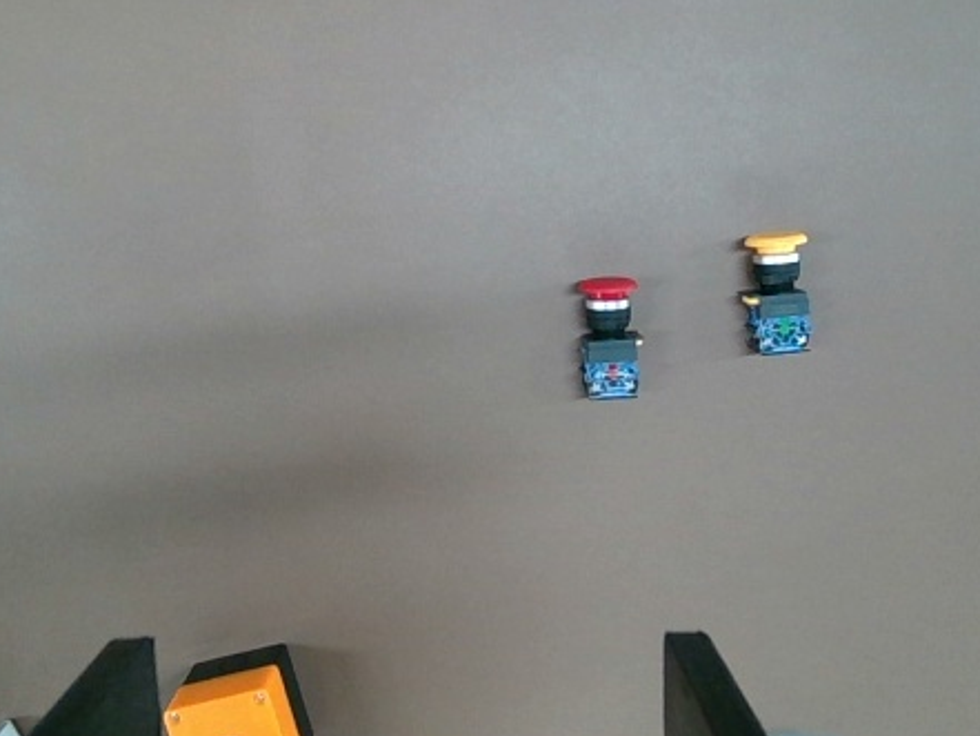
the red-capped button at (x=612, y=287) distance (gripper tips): 40.9 centimetres.
